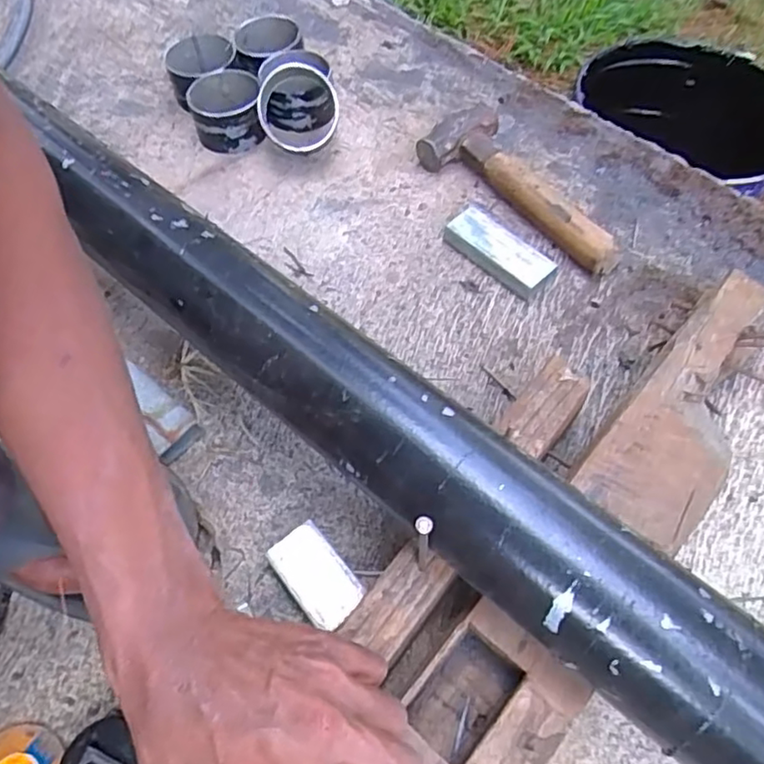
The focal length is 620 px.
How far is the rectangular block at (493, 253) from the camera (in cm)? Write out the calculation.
Endpoints: (453, 218), (544, 285)
Physical size: about 9.8 cm
Size in the image = sqrt((544 - 453)^2 + (285 - 218)^2) = 113 px
Distance from the camera = focal length * physical size / size in the image = 620 * 9.8 / 113 = 53.8 cm
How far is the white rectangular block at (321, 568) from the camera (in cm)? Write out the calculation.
Endpoints: (284, 536), (347, 617)
Physical size: about 6.6 cm
Size in the image = sqrt((347 - 284)^2 + (617 - 536)^2) = 103 px
Distance from the camera = focal length * physical size / size in the image = 620 * 6.6 / 103 = 39.7 cm
